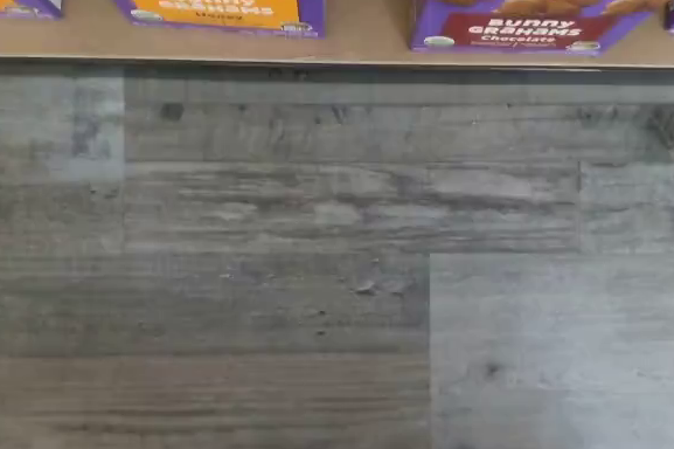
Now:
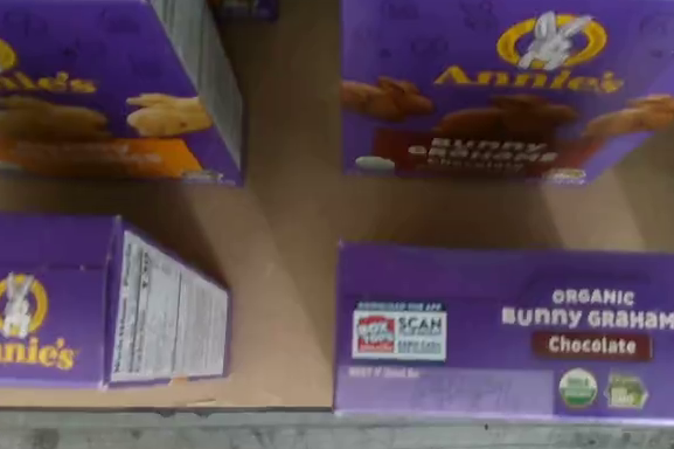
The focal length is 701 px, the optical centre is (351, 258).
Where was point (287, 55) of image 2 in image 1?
out of view
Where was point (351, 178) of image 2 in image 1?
out of view
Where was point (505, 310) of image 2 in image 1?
out of view
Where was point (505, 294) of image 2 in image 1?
out of view
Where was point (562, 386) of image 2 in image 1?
out of view
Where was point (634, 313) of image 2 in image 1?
out of view
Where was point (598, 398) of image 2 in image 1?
out of view
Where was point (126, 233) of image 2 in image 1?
out of view
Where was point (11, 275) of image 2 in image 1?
out of view
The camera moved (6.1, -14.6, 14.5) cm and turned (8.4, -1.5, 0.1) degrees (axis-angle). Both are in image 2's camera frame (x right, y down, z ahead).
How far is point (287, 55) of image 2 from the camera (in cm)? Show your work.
Same point in image 1: out of view, so can't triangulate
Depth: about 40.9 cm
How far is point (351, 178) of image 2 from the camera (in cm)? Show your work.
Same point in image 1: out of view, so can't triangulate
Depth: about 39.9 cm
